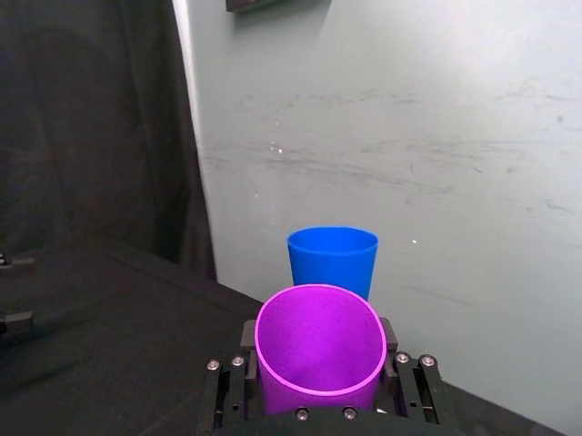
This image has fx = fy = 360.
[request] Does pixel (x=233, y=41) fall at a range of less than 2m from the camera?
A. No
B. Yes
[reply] B. Yes
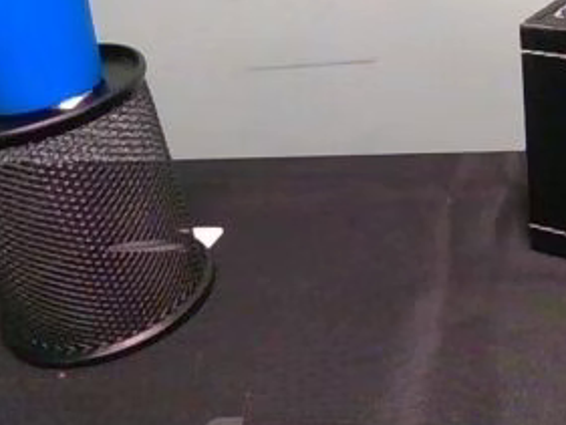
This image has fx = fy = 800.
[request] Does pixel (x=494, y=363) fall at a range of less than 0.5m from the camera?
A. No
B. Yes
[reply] B. Yes
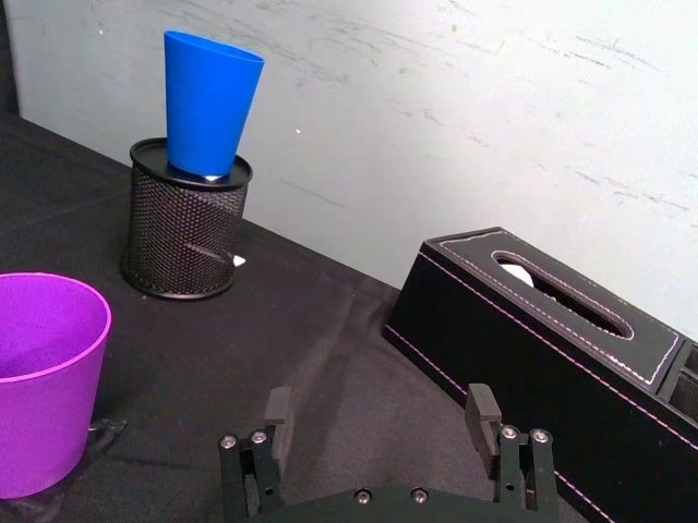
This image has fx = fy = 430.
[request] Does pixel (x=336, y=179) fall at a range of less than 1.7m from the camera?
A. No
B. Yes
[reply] B. Yes
